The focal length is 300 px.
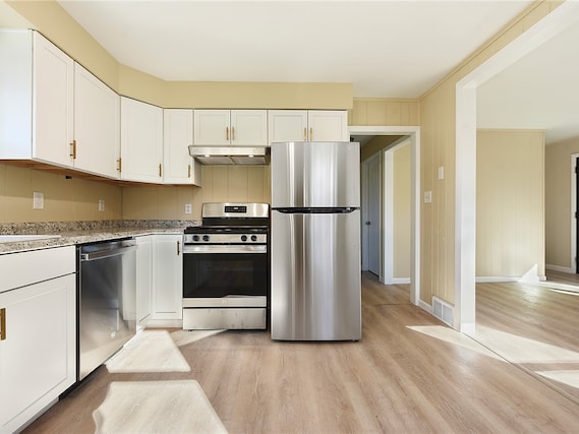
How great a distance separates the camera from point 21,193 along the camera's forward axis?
77.6 inches

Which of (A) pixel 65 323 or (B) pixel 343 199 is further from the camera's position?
(B) pixel 343 199

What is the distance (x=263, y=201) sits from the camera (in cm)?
338

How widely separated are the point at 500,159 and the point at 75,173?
571 cm

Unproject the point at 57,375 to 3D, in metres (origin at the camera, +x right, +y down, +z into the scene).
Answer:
(-1.19, 0.81, 1.53)

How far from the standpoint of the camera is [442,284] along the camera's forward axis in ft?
9.83

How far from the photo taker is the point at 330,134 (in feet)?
10.1

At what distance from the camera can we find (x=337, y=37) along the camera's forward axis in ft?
7.51

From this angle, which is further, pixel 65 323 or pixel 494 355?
pixel 494 355

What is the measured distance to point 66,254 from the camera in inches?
63.1

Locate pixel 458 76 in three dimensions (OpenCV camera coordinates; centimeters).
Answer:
(153, -127, 274)

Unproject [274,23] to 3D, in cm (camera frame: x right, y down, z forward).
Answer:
(-11, -137, 214)

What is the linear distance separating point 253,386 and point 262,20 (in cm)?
242

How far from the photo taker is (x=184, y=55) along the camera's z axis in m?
2.55

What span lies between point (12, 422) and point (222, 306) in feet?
4.97

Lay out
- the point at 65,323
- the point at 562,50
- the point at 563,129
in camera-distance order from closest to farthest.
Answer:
the point at 65,323, the point at 562,50, the point at 563,129

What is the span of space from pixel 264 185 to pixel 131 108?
1.48 meters

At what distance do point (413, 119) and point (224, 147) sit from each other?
2229 millimetres

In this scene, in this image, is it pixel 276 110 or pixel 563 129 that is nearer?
pixel 276 110

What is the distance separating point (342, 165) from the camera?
245cm

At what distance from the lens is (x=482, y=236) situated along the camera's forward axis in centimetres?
484

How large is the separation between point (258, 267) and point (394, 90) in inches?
94.0

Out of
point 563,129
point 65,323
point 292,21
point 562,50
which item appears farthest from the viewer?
point 563,129
